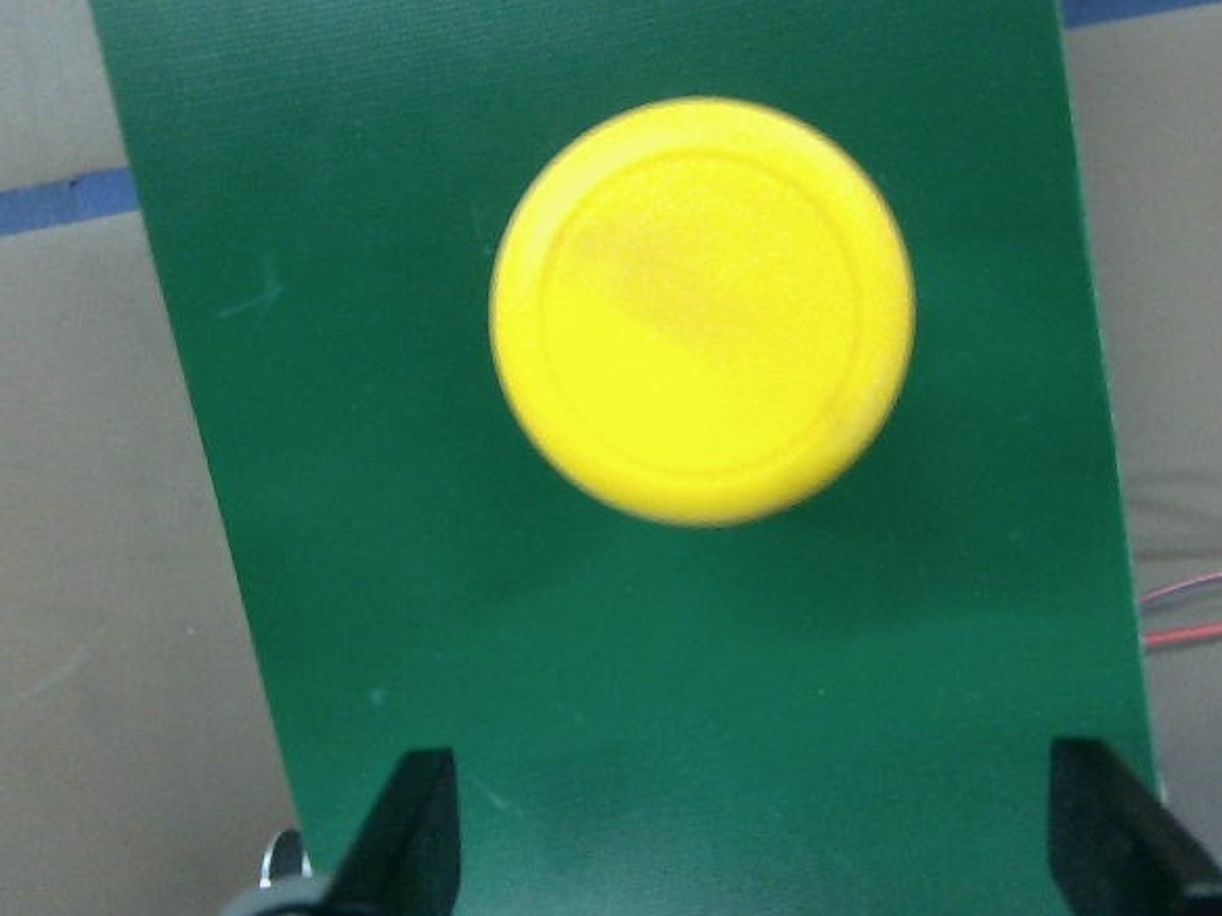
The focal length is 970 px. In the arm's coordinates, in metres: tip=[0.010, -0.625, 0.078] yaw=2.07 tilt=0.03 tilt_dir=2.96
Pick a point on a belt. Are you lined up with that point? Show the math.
Belt: at (755, 852)
Going straight down, the gripper lands at: (741, 739)
Offset right in the image ≈ 0.003 m
Offset up in the image ≈ -0.022 m
Image right, in the arm's axes = (cos(yaw), sin(yaw)) = (cos(2.07), sin(2.07)) = (-0.479, 0.878)
Image up, in the arm's axes = (-sin(yaw), cos(yaw)) = (-0.878, -0.479)
Move = offset right * image right + offset up * image up = 0.003 * (-0.479, 0.878) + (-0.022) * (-0.878, -0.479) = (0.018, 0.013) m
Target = tip + move = (0.010, -0.625) + (0.018, 0.013) = (0.028, -0.612) m
Distance to move = sqrt(0.018^2 + 0.013^2) = 0.022 m
Lined up (within 0.02 m)? 0.022 >= 0.02, so no
